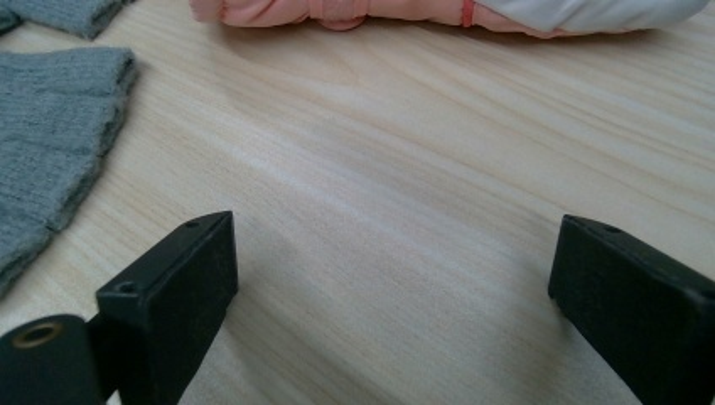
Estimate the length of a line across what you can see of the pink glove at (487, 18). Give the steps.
True size ~ 17.4 cm
Edge pixels: (196, 18), (687, 18)
Apparent size = 687 - 196 = 491 px
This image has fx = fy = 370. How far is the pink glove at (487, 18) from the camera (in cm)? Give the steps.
Depth = focal length * true size / apparent size = 370 * 17.4 / 491 = 13.1 cm
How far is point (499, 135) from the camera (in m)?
0.12
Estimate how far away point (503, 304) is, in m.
0.10
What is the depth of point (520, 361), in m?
0.09
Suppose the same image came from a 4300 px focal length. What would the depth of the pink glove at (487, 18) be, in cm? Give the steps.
Depth = focal length * true size / apparent size = 4300 * 17.4 / 491 = 152.4 cm
